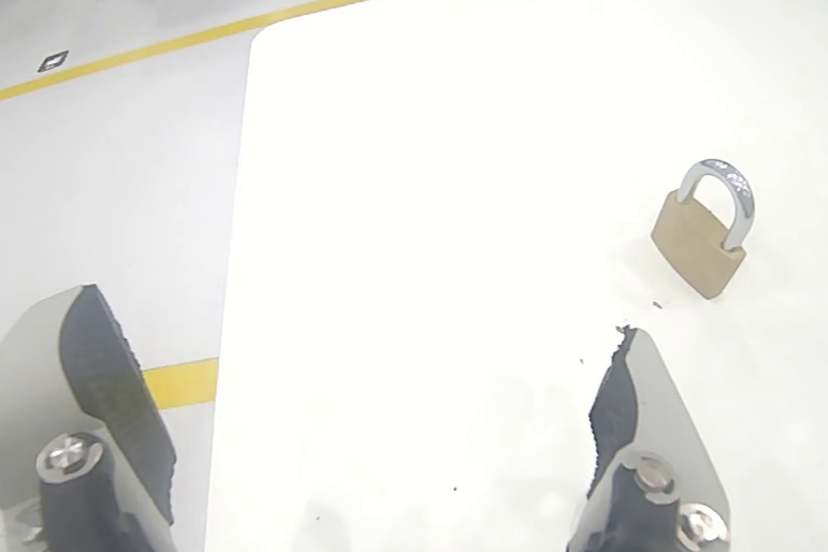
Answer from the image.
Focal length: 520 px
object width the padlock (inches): 1.7
